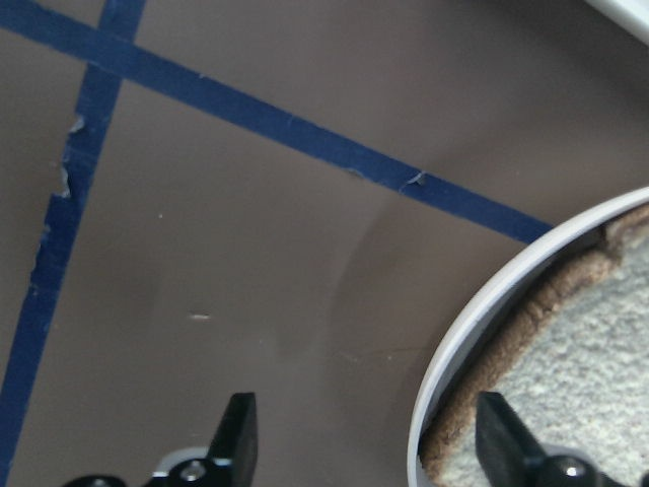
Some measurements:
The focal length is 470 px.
Which sits closer to the camera, point (146, 467) or point (52, 177), in this frame?
Answer:
point (52, 177)
Need depth of point (72, 361) from the camera. [centimeters]
Answer:
approximately 17.9 centimetres
What's the depth of point (504, 138) in this frame (centimeters)?
Answer:
approximately 16.5 centimetres
At what distance from the camera does point (402, 61) appear (centimeters)?
Answer:
approximately 15.0 centimetres
Tell me the distance from the viewpoint to point (65, 212). [centimeters]
Answer:
approximately 15.7 centimetres
